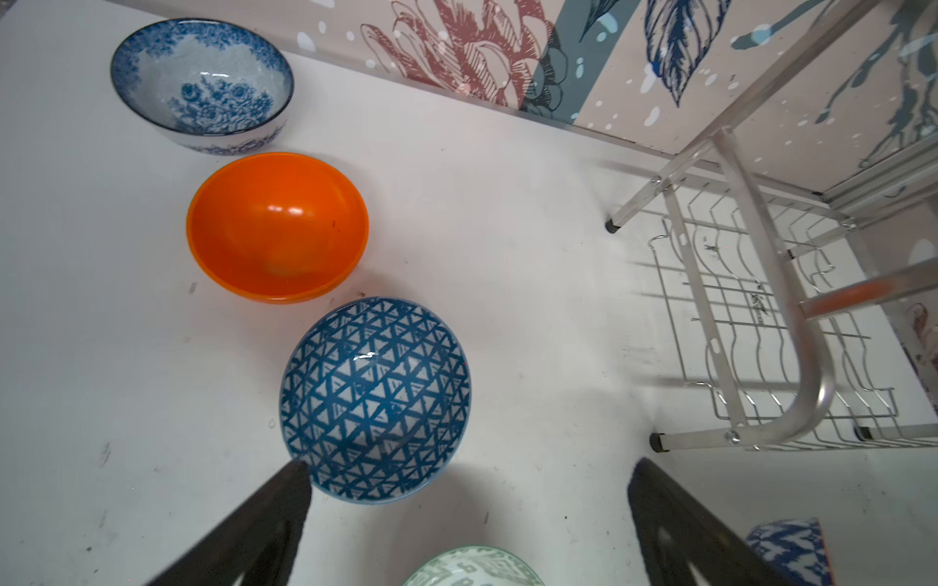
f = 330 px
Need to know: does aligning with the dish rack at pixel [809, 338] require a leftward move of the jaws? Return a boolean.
False
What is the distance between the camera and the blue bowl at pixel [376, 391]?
Approx. 25.0cm
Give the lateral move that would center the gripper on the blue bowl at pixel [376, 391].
Left by 6.6cm
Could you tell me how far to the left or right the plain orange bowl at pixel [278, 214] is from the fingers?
Left by 14.7cm
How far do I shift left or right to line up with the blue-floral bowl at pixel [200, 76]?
Left by 23.1cm
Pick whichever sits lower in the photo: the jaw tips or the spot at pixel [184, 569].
The spot at pixel [184, 569]
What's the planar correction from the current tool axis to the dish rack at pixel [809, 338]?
Right by 21.5cm, down by 3.1cm
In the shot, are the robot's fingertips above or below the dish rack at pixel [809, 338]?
Below
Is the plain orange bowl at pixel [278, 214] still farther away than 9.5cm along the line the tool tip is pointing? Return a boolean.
True
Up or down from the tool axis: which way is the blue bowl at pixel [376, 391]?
Down
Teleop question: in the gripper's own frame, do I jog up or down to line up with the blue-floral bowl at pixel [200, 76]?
Up
